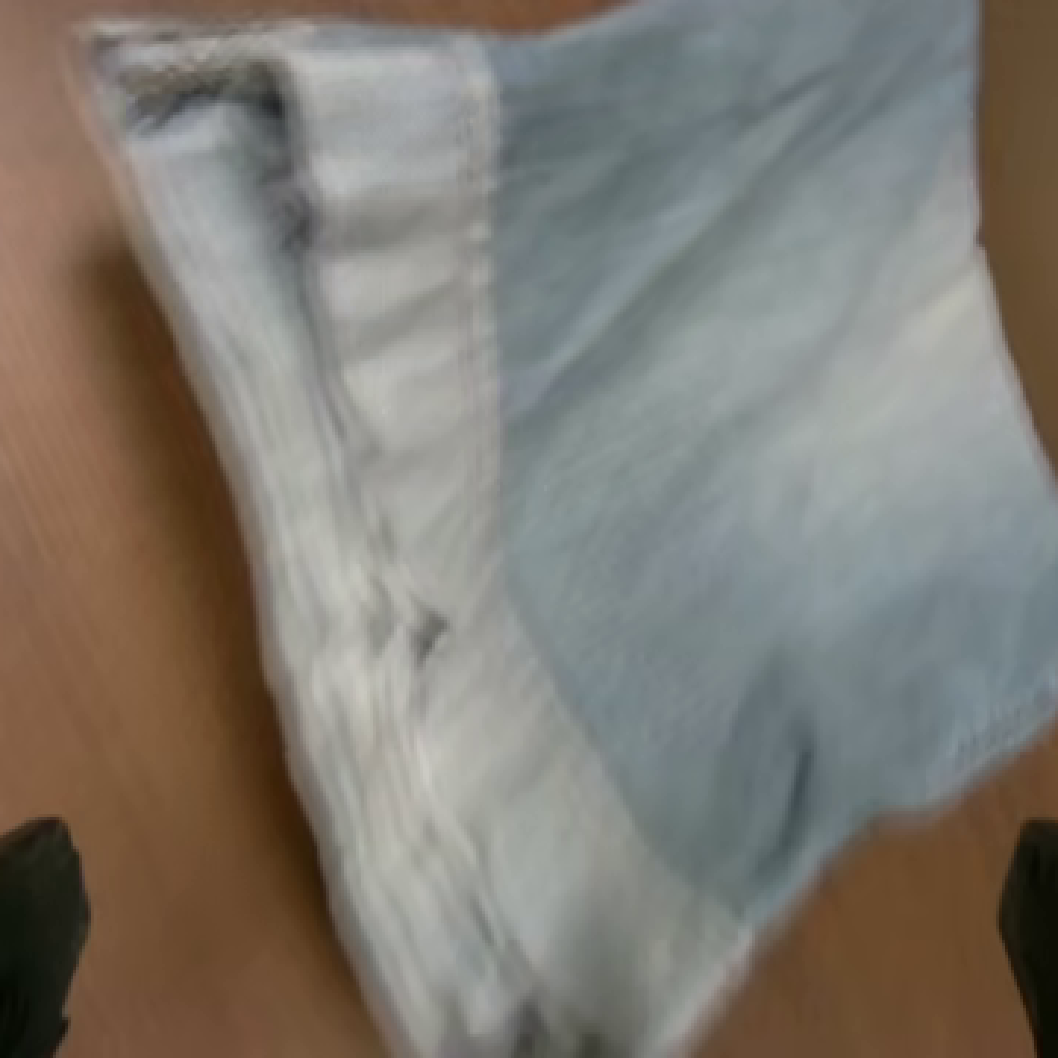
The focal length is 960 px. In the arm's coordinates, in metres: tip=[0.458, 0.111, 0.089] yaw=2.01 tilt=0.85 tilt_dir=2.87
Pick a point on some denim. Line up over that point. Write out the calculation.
Denim: pixel (683, 612)
Spot straight below the gripper: (215, 774)
Error right in the image ≈ 0.123 m
Error up in the image ≈ 0.036 m
Image right, in the arm's axes = (cos(yaw), sin(yaw)) = (cos(2.01), sin(2.01)) = (-0.425, 0.905)
Image up, in the arm's axes = (-sin(yaw), cos(yaw)) = (-0.905, -0.425)
Move = error right × image right + error up × image up = 0.123 × (-0.425, 0.905) + 0.036 × (-0.905, -0.425) = (-0.085, 0.096) m
Goal = tip + move = (0.458, 0.111) + (-0.085, 0.096) = (0.373, 0.207) m
Distance to move = √((-0.085)² + 0.096²) = 0.128 m
Lined up already (within 0.02 m)? 0.128 ≥ 0.02, so no
